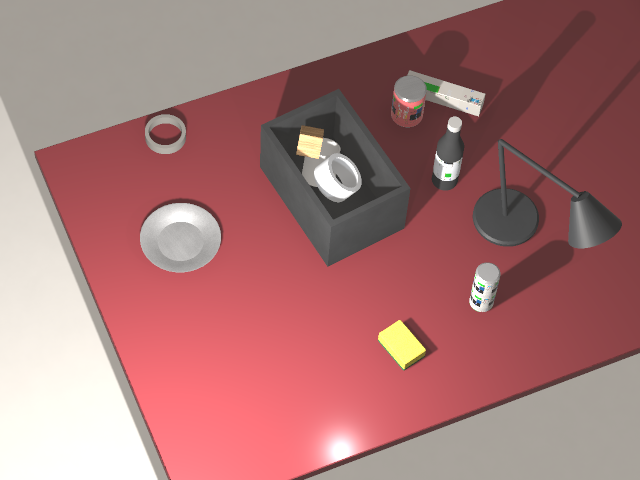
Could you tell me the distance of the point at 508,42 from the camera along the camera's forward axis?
14.780 feet

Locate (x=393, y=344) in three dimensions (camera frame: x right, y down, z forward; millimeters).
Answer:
(157, 223, 4043)

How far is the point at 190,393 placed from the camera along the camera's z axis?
13.130 ft

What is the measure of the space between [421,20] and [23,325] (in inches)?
58.65

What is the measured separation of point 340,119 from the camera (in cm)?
424.8

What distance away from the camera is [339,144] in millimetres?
4328

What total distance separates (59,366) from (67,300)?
0.196 m

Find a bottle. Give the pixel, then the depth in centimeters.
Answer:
[448,156], 416.6 centimeters

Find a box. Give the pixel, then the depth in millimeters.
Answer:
(452, 94), 4371 millimeters

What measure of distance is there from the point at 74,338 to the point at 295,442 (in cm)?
117.3

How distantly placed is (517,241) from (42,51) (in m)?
1.812

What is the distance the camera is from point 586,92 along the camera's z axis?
4.440 metres

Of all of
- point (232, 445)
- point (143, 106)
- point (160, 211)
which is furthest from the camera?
point (143, 106)

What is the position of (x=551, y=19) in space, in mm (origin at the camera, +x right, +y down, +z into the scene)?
(556, -530, 4545)

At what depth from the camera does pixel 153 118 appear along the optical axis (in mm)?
4325

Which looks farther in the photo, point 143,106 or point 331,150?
point 143,106

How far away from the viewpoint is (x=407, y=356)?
4.030 metres

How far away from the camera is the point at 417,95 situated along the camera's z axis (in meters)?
4.282

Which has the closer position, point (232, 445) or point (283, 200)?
point (232, 445)
